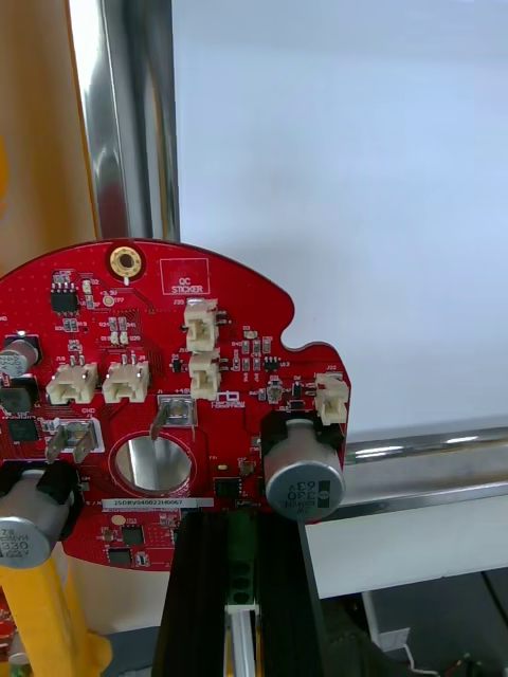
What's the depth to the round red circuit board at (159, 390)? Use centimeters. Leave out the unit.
9.7

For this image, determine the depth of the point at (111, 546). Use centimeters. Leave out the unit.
11.3

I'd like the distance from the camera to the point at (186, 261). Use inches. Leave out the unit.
3.4

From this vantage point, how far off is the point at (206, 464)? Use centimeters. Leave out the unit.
10.4

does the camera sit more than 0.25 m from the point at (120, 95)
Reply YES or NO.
NO

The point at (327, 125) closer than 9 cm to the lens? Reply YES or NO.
NO

